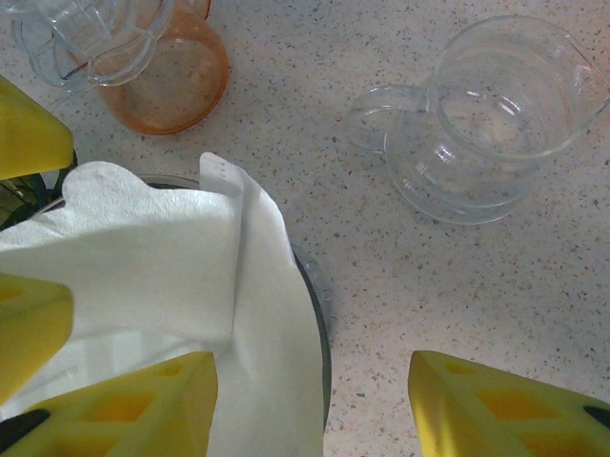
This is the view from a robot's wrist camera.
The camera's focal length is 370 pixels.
The distance from the camera to pixel (171,32) exceeds that to pixel (558,202) by 5 cm.
Pixel (10,224) sits 26 cm from the camera.
The 3D distance between pixel (451,108) and pixel (285,147) comes to 13 cm.
From the lens, pixel (285,147) is about 29 cm away.
The straight-line distance between pixel (171,32) and pixel (366,276) is 26 cm.
The distance between the camera and pixel (366,276) comes out to 26 cm.
Relative to the camera, pixel (376,229) sits at a depth of 27 cm.
